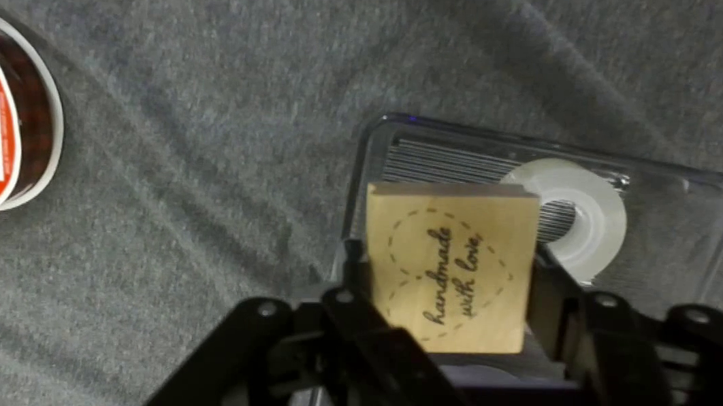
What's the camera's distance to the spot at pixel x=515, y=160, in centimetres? It's roughly 22.2 centimetres from the lens.
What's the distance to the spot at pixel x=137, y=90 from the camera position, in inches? It's 9.0 inches away.
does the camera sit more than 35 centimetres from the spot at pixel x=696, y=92 no
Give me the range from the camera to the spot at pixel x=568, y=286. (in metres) I'd say 0.135 metres.
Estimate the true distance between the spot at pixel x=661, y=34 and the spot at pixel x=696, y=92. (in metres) That's roughly 0.029 metres.
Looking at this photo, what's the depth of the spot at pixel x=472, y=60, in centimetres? It's roughly 21.4 centimetres from the lens.
